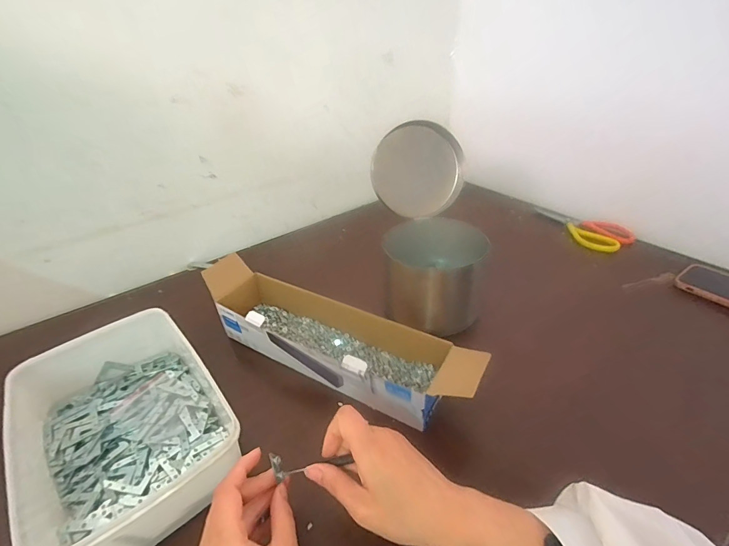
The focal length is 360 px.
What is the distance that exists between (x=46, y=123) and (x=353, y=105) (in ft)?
1.783

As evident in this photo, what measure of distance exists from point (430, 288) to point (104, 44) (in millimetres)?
601

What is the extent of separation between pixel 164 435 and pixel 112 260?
16.68 inches

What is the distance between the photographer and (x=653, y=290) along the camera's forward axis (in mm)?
617

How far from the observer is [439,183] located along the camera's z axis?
61.5cm

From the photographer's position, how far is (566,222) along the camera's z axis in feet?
2.576

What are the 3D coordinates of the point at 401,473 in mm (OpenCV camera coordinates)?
(30, 160, 290)

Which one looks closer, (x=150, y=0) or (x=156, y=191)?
(x=150, y=0)

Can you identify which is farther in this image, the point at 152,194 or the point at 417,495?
the point at 152,194

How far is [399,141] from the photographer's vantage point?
58.4 centimetres

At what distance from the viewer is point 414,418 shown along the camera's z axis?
405mm

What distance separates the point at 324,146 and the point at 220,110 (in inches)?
8.99

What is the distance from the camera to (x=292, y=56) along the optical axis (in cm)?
68.4

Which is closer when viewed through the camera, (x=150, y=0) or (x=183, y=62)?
(x=150, y=0)

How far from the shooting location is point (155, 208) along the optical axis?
2.223 ft

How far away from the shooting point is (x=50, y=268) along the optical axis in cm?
63.2

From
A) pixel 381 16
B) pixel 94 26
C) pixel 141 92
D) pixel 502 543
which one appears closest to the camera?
pixel 502 543

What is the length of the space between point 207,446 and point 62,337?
0.422m

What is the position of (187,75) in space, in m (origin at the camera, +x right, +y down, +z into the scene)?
(-0.298, -0.333, 0.613)

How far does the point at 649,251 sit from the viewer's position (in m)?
0.700

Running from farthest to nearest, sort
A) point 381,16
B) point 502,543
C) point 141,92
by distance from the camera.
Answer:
point 381,16, point 141,92, point 502,543

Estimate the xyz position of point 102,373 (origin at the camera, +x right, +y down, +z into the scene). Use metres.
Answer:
(-0.359, 0.137, 0.498)

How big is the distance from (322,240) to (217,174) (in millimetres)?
256
